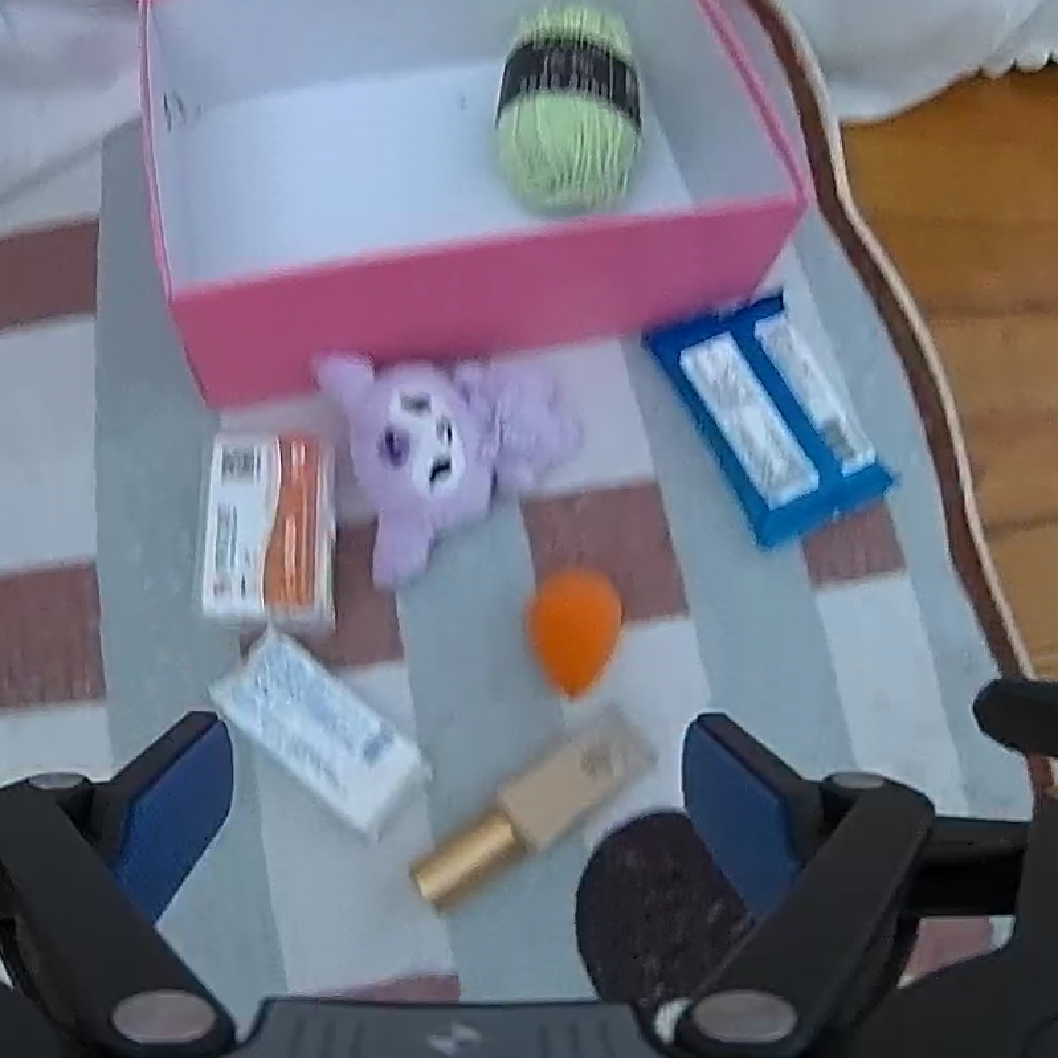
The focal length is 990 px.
A scan reads the image's pixels row by row starting from the top. Which does it reach first, the green yarn ball or the gold tube?
Answer:
the green yarn ball
Is the list [the gold tube, the blue pack] already sorted by image x from largest to smallest, with x growing rightward?
Answer:
no
Of the white packet at 315,732 or the green yarn ball, which one would someone be wrong to call the one on the right in this photo?
Answer:
the white packet
Suppose the planner flips the frame vertically. Which side, left or right, holds the orange-white carton at 269,531?
Answer:
left
